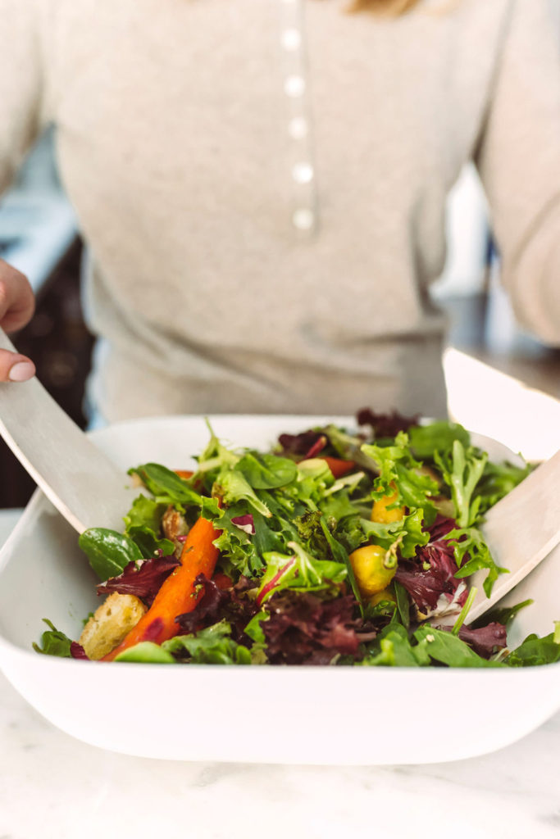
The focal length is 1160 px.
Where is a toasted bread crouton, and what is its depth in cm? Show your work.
Location: (111, 624)
Edge pixels: (85, 655), (135, 596)
Size in pixels = √((135 − 85)² + (655 − 596)²) = 77 px
True size ≈ 3.7 cm
Distance from the camera = focal length × true size ÷ size in pixels = 1160 × 3.7 ÷ 77 = 55.7 cm
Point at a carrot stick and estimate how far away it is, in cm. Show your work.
Location: (175, 589)
Edge pixels: (111, 659), (216, 530)
Size in pixels = √((216 − 111)² + (659 − 530)²) = 166 px
True size ≈ 8.2 cm
Distance from the camera = focal length × true size ÷ size in pixels = 1160 × 8.2 ÷ 166 = 57.3 cm
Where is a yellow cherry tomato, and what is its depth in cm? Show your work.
Location: (371, 569)
Edge pixels: (366, 545), (376, 593)
Size in pixels = √((376 − 366)² + (593 − 545)²) = 49 px
True size ≈ 2.5 cm
Distance from the camera = focal length × true size ÷ size in pixels = 1160 × 2.5 ÷ 49 = 59.2 cm
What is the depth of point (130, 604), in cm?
57.5
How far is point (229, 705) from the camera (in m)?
0.486
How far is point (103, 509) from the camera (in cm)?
64.0
